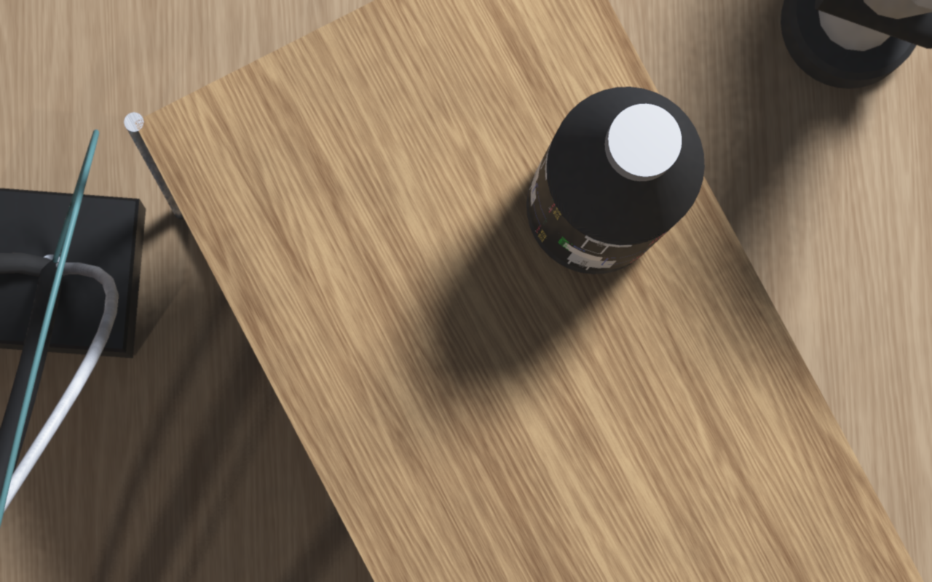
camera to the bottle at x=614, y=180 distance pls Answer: ~3 ft
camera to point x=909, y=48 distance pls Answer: ~5 ft
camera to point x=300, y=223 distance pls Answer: ~4 ft
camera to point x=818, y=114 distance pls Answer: ~5 ft
